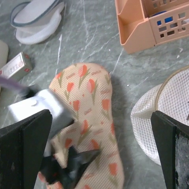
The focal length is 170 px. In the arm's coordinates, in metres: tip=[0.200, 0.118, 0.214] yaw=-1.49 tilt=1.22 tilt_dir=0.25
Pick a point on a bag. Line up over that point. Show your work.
Bag: pixel (89, 98)
Going straight down, the gripper lands at: (147, 132)
Gap right in the image ≈ -0.108 m
Gap up in the image ≈ 0.069 m
Image right, in the arm's axes = (cos(yaw), sin(yaw)) = (cos(-1.49), sin(-1.49)) = (0.081, -0.997)
Image up, in the arm's axes = (-sin(yaw), cos(yaw)) = (0.997, 0.081)
Move = gap right × image right + gap up × image up = -0.108 × (0.081, -0.997) + 0.069 × (0.997, 0.081) = (0.060, 0.113) m
Target = tip + move = (0.200, 0.118) + (0.060, 0.113) = (0.260, 0.231) m
Length of the move = √(0.060² + 0.113²) = 0.128 m
Already lined up (within 0.02 m)? 0.128 ≥ 0.02, so no
